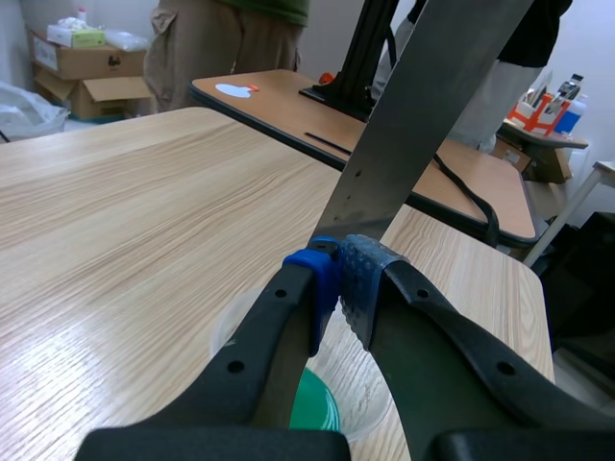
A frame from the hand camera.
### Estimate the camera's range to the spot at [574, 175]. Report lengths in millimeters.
1930 millimeters.

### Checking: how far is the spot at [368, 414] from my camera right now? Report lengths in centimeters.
26.8 centimeters.

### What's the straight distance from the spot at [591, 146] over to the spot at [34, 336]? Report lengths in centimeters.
226.4 centimeters.

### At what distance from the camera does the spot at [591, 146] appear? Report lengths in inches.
71.5 inches.

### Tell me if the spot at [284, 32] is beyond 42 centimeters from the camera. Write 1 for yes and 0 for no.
1

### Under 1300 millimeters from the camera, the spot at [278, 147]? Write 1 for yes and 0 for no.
1

